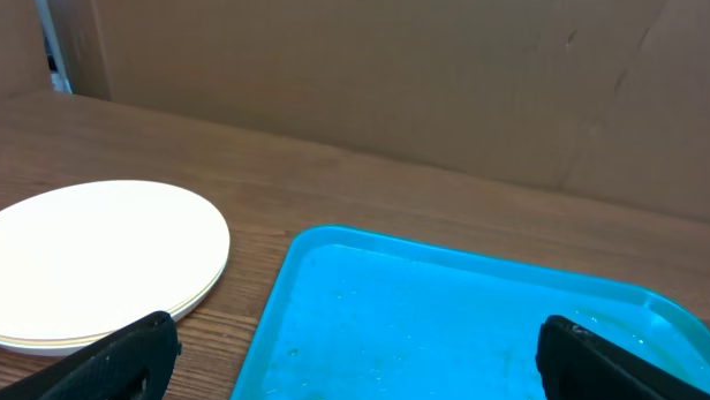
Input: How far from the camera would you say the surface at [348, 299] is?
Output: Around 32.7cm
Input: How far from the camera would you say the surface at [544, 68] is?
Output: Around 53.7cm
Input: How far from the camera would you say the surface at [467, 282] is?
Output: Around 37.4cm
